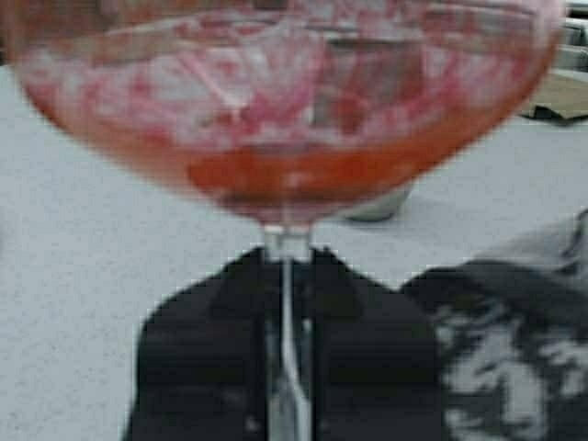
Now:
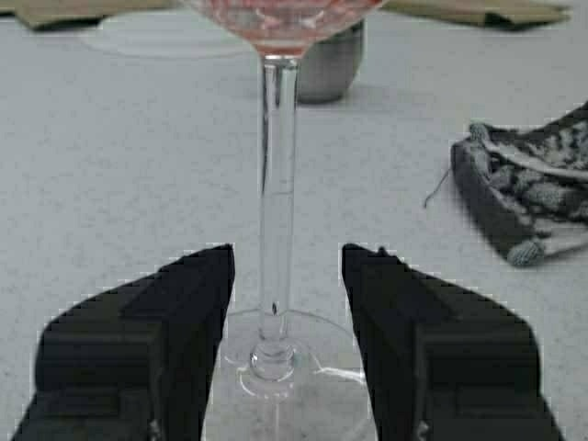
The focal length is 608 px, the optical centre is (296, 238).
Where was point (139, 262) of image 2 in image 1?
out of view
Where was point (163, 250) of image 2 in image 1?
out of view
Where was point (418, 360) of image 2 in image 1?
on the gripper
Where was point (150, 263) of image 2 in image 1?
out of view
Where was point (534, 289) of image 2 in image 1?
out of view
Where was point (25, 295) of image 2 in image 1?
out of view
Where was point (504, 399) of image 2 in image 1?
on the gripper
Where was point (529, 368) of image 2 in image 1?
on the gripper
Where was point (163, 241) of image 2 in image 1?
out of view
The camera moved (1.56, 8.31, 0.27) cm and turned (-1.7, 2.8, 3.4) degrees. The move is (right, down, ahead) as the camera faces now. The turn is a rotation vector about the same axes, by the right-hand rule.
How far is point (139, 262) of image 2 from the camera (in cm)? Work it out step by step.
Same point in image 1: out of view, so can't triangulate
Estimated depth ~ 23.5 cm
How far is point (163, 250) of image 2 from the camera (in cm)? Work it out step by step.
Same point in image 1: out of view, so can't triangulate
Estimated depth ~ 24.2 cm
